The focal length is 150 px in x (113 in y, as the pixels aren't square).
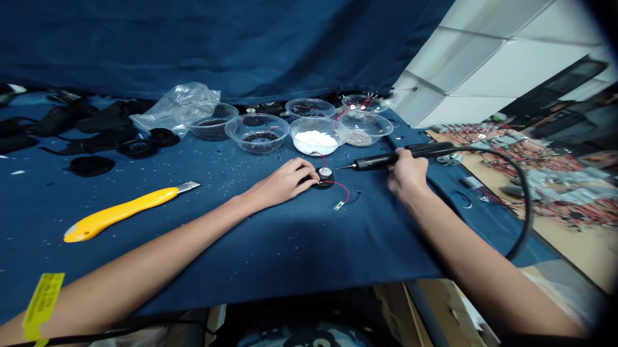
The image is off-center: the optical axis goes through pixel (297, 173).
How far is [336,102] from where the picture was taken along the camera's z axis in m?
0.563

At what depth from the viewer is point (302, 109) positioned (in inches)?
20.05

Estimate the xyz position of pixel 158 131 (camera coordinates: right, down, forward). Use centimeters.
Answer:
(-31.9, -12.9, 35.0)

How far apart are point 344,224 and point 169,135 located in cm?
46.5

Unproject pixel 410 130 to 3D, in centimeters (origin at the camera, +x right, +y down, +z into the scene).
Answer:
(36.9, -18.2, 49.2)

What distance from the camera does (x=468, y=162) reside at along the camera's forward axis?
0.403m

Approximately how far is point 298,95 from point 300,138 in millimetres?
207

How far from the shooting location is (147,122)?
402 millimetres

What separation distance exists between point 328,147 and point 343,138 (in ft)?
0.233

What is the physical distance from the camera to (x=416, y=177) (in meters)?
0.241

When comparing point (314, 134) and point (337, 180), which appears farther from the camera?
point (314, 134)

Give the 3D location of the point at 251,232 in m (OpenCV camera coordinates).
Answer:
(-0.073, 0.127, 0.245)

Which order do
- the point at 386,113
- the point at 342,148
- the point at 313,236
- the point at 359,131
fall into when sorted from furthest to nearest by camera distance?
the point at 386,113, the point at 359,131, the point at 342,148, the point at 313,236

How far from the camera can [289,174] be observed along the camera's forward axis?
24.9cm

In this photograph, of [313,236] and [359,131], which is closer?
[313,236]

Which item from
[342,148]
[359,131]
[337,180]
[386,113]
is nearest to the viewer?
[337,180]

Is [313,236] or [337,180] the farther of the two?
[337,180]

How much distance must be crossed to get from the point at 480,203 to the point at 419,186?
0.743ft

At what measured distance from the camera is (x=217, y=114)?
434mm

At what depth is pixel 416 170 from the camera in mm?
250

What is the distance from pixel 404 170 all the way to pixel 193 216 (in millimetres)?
369

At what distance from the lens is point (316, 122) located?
429mm

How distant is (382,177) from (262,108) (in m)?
0.418
